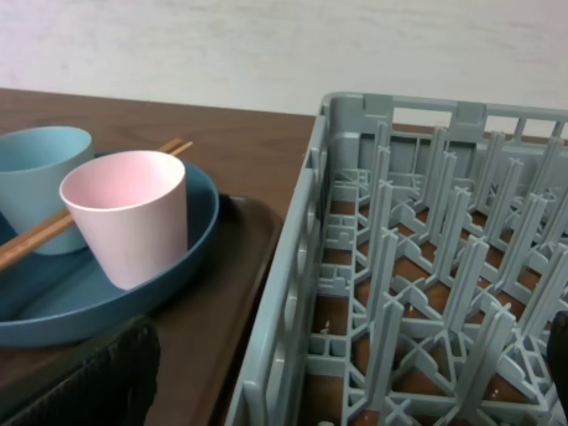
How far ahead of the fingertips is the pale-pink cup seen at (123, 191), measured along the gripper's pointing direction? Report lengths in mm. Looks like 202 mm.
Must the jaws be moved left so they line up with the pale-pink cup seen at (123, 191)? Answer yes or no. Yes
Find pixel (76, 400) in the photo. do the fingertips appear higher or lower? In the photo, the fingertips appear higher than pixel (76, 400).
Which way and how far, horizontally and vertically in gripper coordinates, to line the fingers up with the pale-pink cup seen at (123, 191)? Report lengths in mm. The alignment correction needed for the pale-pink cup seen at (123, 191) in the tool frame is 166 mm to the left and 46 mm down.
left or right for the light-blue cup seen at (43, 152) Left.
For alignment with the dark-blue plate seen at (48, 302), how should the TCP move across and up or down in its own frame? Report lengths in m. Shift 0.210 m to the left and 0.111 m down.
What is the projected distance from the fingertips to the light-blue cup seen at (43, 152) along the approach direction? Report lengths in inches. It's 9.2 in.
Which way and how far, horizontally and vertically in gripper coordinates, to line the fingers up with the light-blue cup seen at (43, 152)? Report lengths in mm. To line the gripper up with the light-blue cup seen at (43, 152) in its own frame, it should move 243 mm to the left and 27 mm down.
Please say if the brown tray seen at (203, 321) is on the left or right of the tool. The answer is left.
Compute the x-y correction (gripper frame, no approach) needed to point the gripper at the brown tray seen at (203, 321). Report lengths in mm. The alignment correction needed for the brown tray seen at (203, 321) in the gripper frame is 99 mm to the left and 122 mm down.
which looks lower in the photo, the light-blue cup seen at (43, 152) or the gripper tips The gripper tips are lower in the photo.
